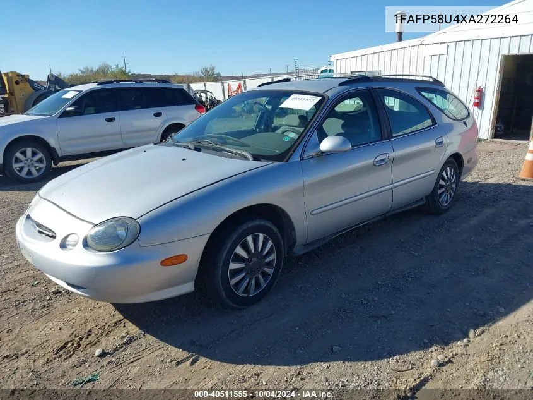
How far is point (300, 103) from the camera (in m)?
3.99
